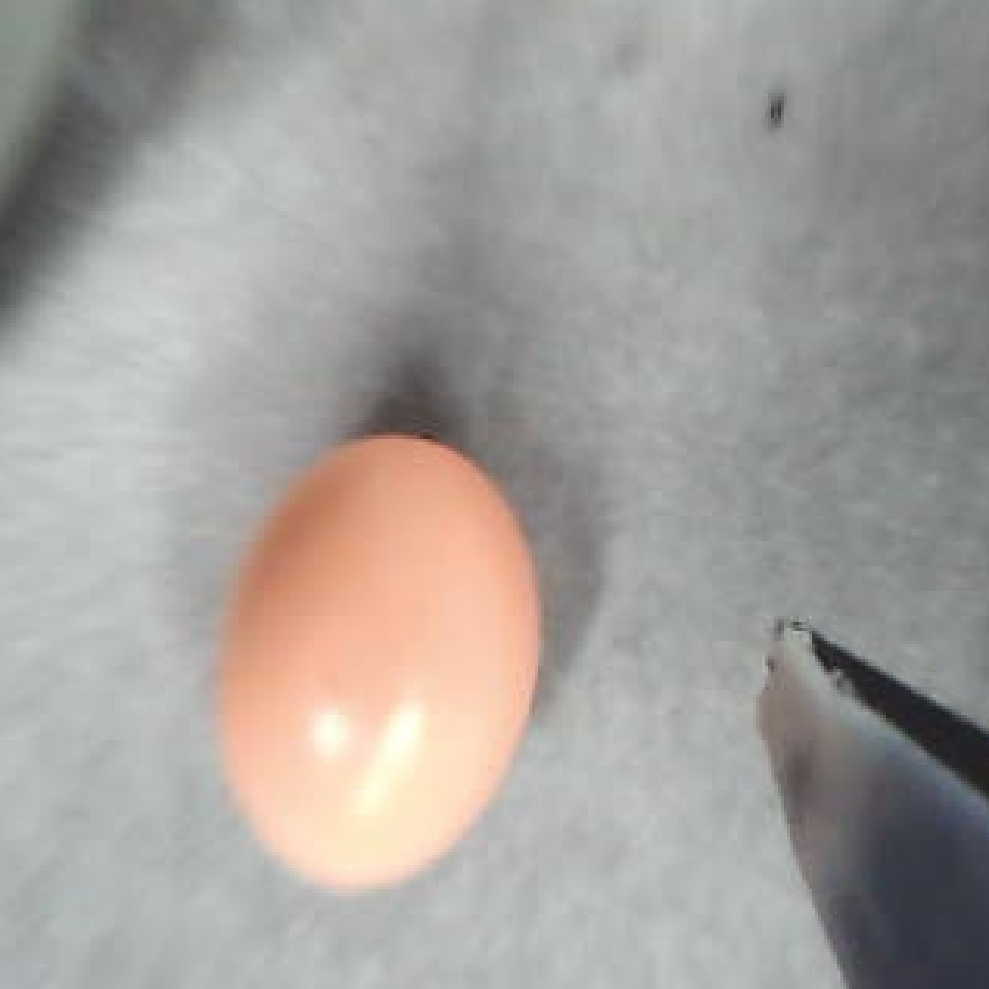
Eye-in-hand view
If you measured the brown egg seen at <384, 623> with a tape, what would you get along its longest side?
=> I'd put the brown egg seen at <384, 623> at 0.056 m.
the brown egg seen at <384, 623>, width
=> About 0.039 m across.
